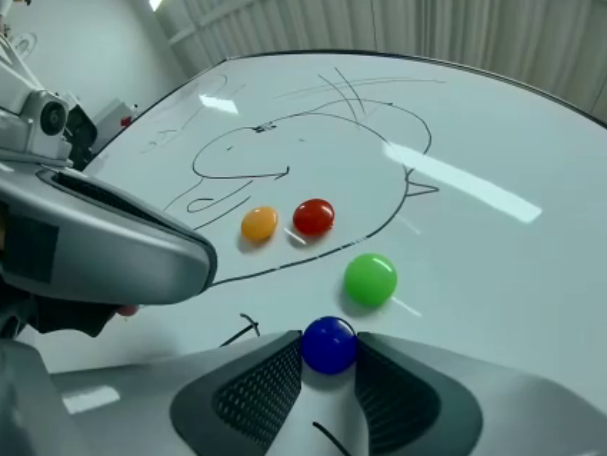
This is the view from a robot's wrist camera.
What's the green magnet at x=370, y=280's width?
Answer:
3 centimetres wide.
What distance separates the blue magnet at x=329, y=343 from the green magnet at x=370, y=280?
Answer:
Around 4 centimetres.
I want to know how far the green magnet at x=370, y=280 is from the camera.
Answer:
Looks like 11 centimetres.
